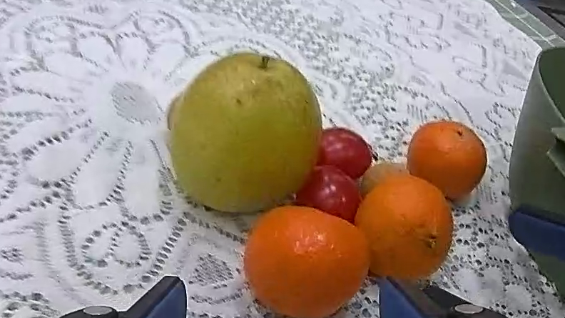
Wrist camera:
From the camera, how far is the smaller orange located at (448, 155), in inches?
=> That's 10.3 in.
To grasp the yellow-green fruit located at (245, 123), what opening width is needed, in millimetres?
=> Maybe 60 mm.
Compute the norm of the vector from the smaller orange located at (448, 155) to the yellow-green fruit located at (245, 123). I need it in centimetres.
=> Somewhere around 11.9 cm.
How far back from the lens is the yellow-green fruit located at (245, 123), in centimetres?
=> Somewhere near 19.6 cm.
